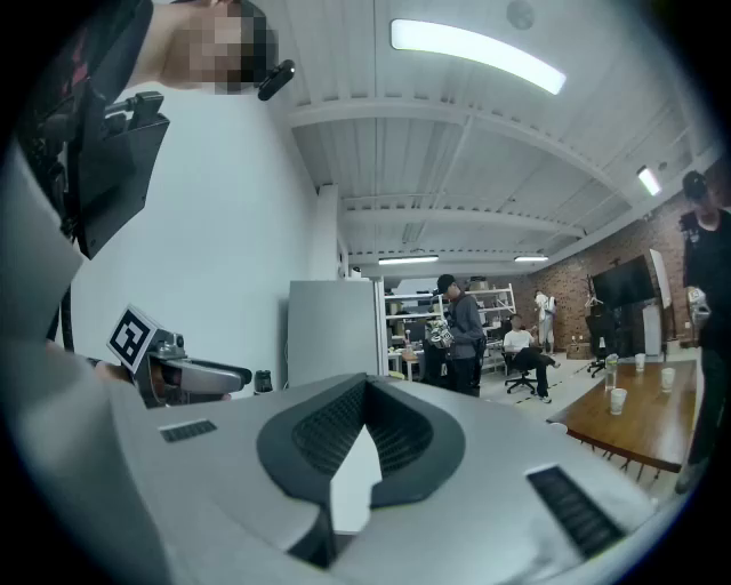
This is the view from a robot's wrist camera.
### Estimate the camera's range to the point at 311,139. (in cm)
Roughly 136.0 centimeters.

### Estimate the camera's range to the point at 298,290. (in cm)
Roughly 97.9 centimeters.

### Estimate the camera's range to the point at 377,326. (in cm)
Roughly 98.1 centimeters.

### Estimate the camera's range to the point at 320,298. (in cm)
Roughly 98.6 centimeters.

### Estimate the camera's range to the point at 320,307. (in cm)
Roughly 97.4 centimeters.

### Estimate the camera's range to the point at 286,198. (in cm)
Roughly 115.7 centimeters.

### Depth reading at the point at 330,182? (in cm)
Roughly 195.3 centimeters.

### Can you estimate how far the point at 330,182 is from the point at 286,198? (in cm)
Just about 105.0 centimeters.

